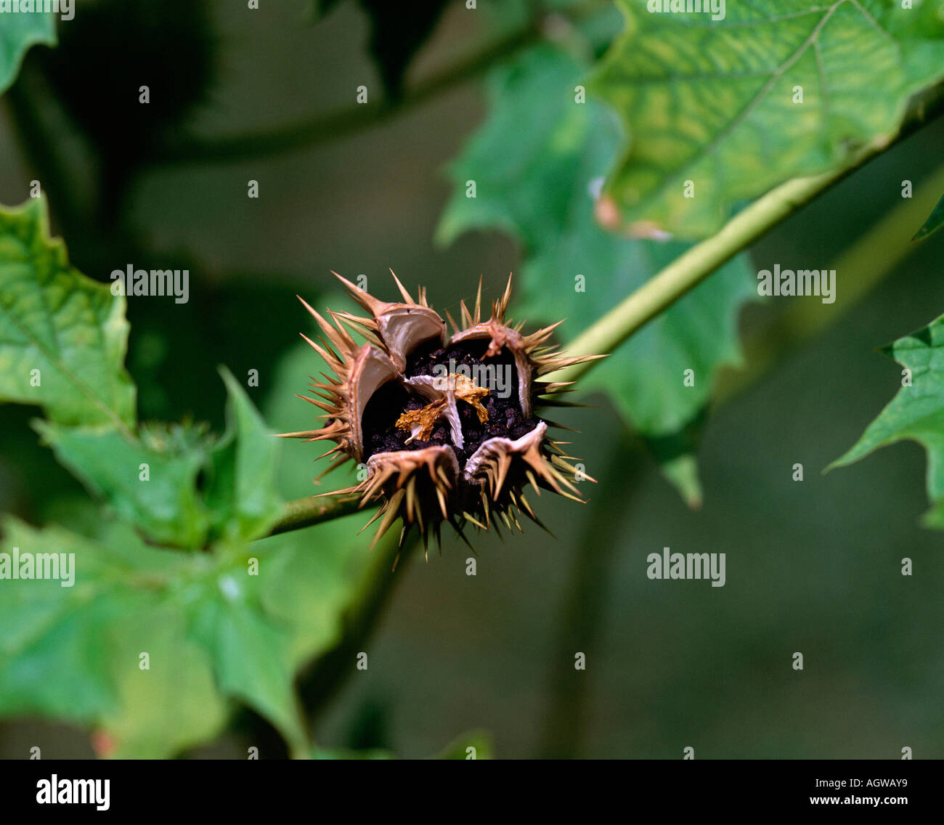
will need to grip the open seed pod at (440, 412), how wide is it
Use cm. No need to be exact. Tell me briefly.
To grasp the open seed pod at (440, 412), the gripper must open about 5 cm.
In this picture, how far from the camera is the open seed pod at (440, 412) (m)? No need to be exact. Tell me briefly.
The camera sees the open seed pod at (440, 412) at a depth of 0.20 m.
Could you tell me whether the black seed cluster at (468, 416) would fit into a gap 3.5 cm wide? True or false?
true
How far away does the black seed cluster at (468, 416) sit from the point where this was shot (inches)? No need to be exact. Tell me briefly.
The range from the camera to the black seed cluster at (468, 416) is 8 in.
